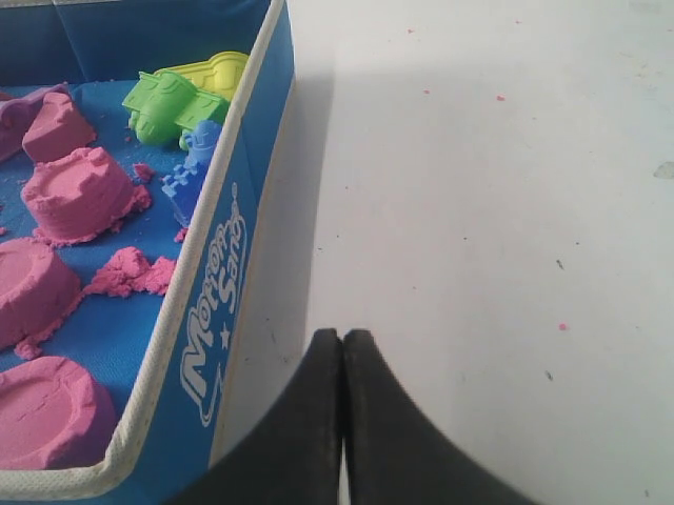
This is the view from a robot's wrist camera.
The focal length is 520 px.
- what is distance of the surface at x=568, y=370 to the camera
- 252 millimeters
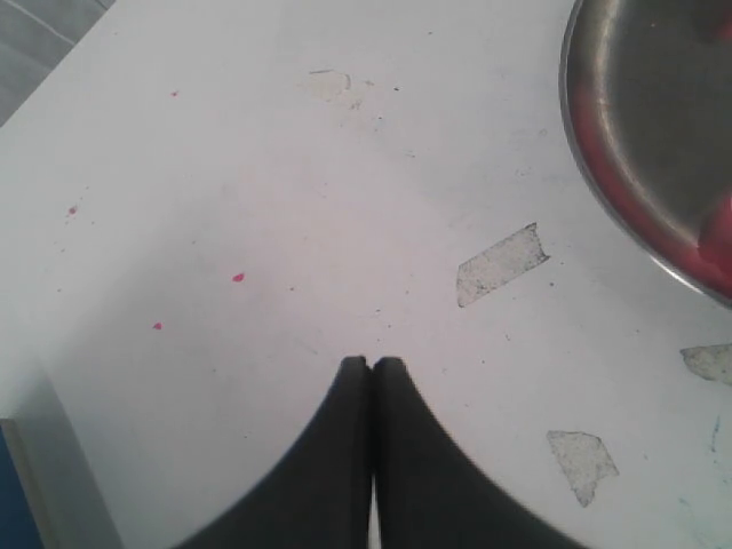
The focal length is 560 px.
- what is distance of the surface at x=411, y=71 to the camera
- 340 millimeters
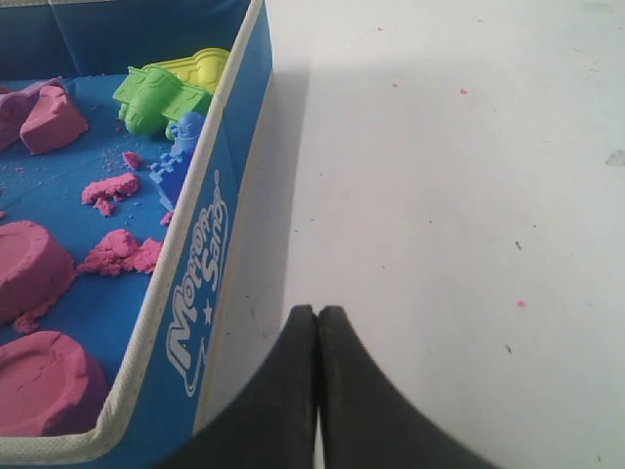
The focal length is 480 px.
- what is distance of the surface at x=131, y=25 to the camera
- 446 millimeters
